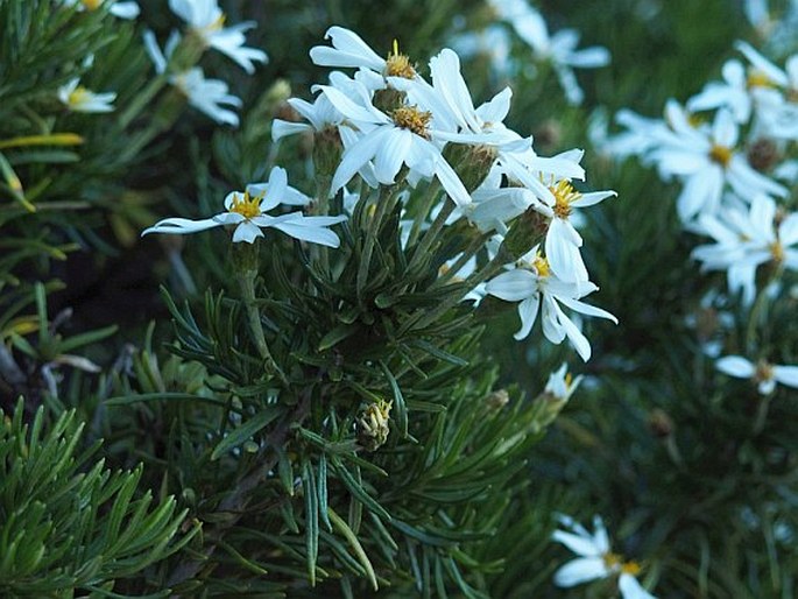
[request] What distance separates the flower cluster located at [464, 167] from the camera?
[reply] Roughly 27.1 cm.
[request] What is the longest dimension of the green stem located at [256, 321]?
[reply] Roughly 1.8 cm.
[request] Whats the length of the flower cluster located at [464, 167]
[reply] Roughly 6.1 cm.
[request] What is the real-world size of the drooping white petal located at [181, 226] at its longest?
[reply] Roughly 1.2 cm.
